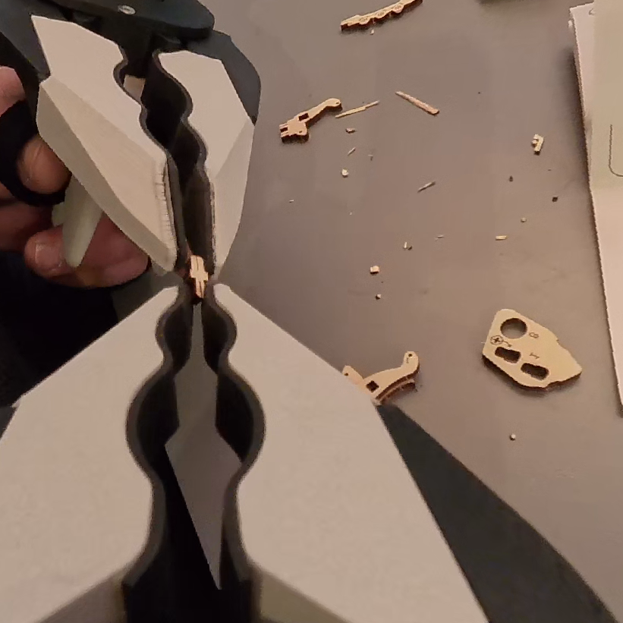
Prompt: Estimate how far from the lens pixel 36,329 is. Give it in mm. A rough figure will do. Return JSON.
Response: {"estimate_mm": 261}

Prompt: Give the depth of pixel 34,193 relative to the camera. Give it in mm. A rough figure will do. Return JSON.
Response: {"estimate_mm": 190}

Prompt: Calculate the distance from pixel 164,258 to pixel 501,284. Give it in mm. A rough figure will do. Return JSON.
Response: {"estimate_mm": 140}

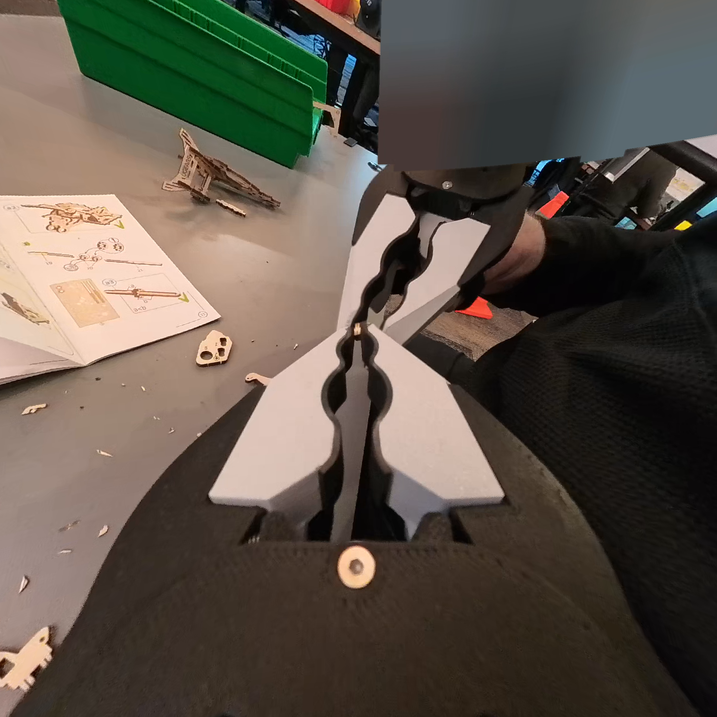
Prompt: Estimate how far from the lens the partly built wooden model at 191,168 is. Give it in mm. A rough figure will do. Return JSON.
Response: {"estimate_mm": 290}

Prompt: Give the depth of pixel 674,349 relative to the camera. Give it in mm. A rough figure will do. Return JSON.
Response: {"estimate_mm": 148}

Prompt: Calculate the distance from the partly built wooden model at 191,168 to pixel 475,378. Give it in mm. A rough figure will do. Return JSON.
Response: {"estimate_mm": 326}

